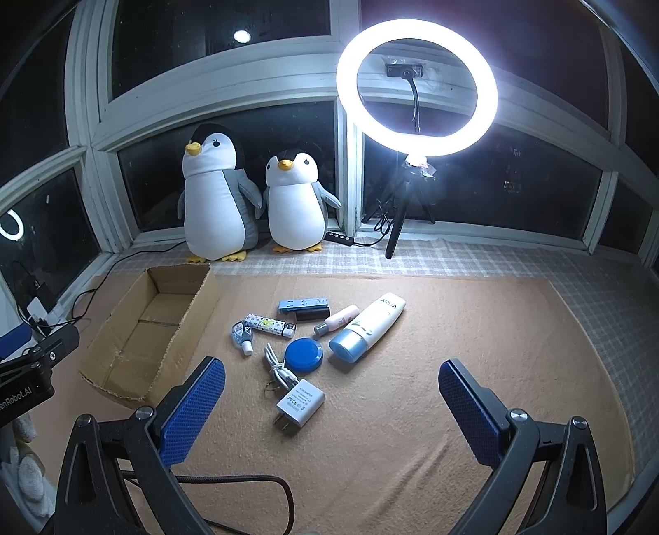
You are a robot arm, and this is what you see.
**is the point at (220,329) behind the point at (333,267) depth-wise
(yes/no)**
no

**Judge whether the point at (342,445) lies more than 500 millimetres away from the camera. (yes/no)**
no

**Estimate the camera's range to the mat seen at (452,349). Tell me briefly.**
It's roughly 332 millimetres from the lens.

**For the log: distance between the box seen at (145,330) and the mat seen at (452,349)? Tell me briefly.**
Just about 507 millimetres.

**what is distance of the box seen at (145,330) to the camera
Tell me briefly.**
It's 359 millimetres away.

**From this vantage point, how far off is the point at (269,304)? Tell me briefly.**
It's about 416 millimetres away.

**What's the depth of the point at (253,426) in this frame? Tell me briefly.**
Estimated at 256 millimetres.

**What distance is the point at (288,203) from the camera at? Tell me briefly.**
The point at (288,203) sits about 471 millimetres away.

